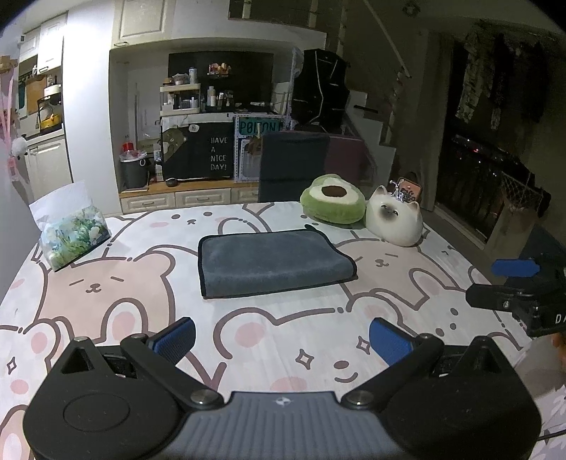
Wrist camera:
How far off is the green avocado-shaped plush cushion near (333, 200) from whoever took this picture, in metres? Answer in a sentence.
The estimated depth of the green avocado-shaped plush cushion near (333, 200) from the camera is 0.657 metres.

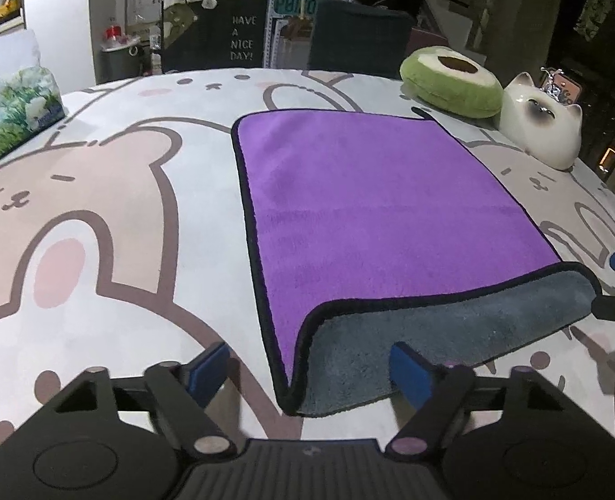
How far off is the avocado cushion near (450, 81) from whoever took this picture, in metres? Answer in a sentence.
The estimated depth of the avocado cushion near (450, 81) from the camera is 0.431 metres.

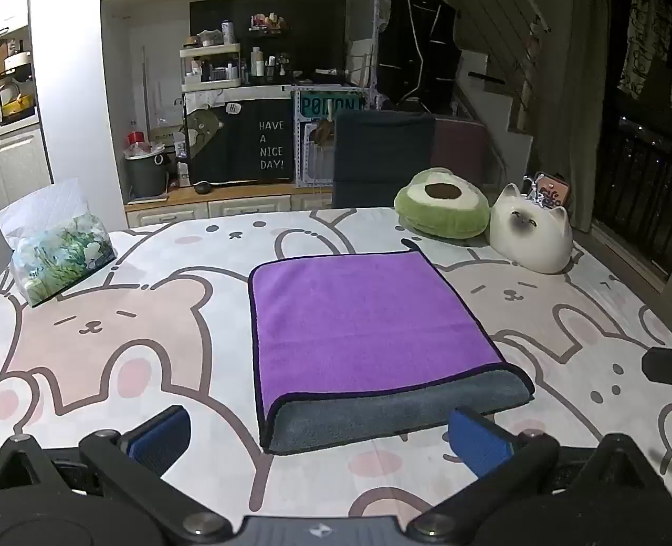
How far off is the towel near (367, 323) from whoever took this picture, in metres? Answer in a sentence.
The estimated depth of the towel near (367, 323) from the camera is 0.492 metres.

